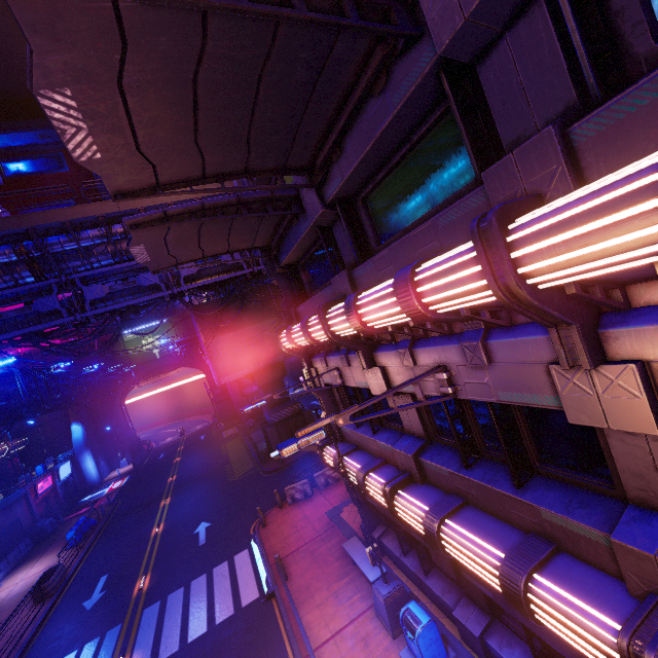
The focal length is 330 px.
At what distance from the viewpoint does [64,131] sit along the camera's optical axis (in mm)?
4230

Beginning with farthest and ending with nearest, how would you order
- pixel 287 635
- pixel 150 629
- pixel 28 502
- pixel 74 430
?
pixel 74 430
pixel 28 502
pixel 150 629
pixel 287 635

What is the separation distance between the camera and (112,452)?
46.8 meters

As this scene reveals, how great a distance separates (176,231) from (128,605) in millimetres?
18083

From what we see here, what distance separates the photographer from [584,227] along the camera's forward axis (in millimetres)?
2547

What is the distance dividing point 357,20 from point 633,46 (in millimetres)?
2748

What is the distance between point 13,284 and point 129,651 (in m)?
18.0

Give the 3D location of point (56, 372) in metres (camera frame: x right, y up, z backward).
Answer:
(-19.21, -3.08, -23.16)

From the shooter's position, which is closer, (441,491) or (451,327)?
(451,327)

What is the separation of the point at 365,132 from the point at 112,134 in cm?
389

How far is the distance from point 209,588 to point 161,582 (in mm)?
3627

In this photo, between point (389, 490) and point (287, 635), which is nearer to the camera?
point (389, 490)

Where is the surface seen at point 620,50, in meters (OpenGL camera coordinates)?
(2.70, 2.58, -3.05)

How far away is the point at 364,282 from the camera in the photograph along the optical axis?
7.39 meters

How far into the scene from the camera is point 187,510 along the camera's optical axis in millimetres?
24031

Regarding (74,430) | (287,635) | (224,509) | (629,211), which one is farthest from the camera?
(74,430)

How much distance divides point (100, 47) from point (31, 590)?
25.6m

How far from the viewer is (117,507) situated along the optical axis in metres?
30.5

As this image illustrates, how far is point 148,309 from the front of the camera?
52750mm

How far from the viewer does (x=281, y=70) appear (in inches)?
181

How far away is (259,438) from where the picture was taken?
35.5 metres

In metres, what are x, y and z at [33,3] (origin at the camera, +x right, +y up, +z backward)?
(-2.58, 2.85, -2.88)

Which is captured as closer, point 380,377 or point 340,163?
point 340,163
